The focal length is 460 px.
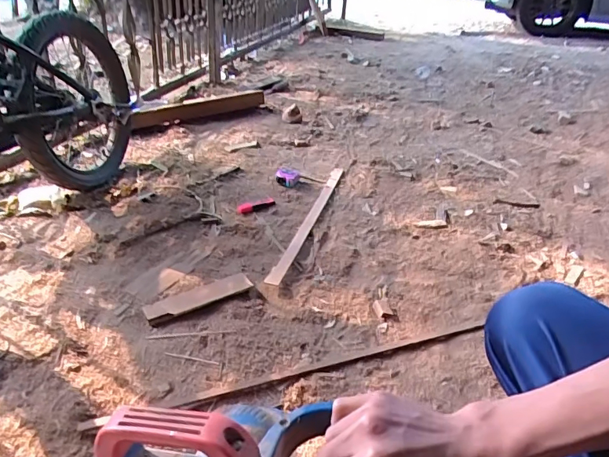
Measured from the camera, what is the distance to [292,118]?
5.808ft

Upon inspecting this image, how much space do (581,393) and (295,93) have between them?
6.306 feet

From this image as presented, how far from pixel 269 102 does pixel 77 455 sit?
1.57 m

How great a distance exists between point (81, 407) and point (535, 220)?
1.18 m

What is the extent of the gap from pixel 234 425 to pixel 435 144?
1.58 metres

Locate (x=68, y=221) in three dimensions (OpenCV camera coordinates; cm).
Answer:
(-55.7, -1.8, 108.5)

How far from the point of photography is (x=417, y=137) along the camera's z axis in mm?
1794

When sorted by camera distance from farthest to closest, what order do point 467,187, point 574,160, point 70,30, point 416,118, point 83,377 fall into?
1. point 416,118
2. point 574,160
3. point 467,187
4. point 70,30
5. point 83,377

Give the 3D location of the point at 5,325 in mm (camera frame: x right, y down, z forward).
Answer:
(-508, 165, 780)

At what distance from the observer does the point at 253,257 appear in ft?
3.31

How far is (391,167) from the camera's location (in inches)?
59.45

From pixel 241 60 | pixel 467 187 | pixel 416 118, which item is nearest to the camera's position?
pixel 467 187

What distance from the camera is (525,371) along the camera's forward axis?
41.5 cm

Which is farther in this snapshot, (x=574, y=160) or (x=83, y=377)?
(x=574, y=160)

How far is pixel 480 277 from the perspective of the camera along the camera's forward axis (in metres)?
1.02

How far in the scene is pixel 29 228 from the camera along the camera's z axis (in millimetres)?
1059

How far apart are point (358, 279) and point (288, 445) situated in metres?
0.61

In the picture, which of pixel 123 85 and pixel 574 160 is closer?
pixel 123 85

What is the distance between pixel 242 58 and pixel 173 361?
2.07m

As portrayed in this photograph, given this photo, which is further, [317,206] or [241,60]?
[241,60]

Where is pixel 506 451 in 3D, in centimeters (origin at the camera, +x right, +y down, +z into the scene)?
(15.0, 16.5, 34.0)

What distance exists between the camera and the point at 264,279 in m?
0.93

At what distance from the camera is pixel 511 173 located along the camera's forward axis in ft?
5.10
